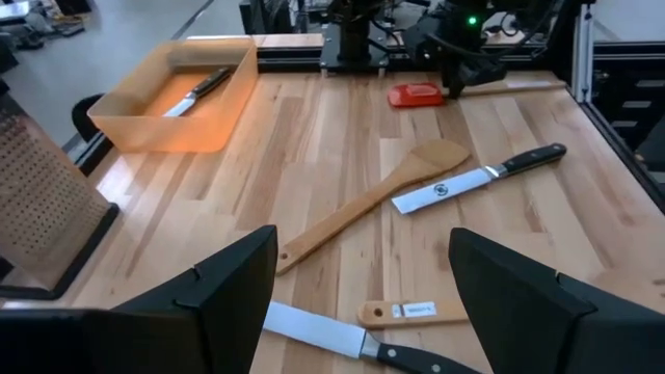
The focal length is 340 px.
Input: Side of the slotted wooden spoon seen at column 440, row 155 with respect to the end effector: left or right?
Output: The slotted wooden spoon seen at column 440, row 155? right.
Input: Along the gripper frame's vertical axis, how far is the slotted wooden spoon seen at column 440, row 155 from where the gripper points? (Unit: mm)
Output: Move 59 mm down.
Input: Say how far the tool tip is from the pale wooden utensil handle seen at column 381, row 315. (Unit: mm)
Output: Distance is 227 mm.
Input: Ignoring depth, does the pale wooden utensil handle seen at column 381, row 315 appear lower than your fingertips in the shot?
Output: Yes.
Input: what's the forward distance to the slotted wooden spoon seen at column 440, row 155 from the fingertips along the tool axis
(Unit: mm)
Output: 362 mm forward.
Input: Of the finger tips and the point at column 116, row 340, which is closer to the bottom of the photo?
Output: The point at column 116, row 340 is closer to the bottom edge than the finger tips.
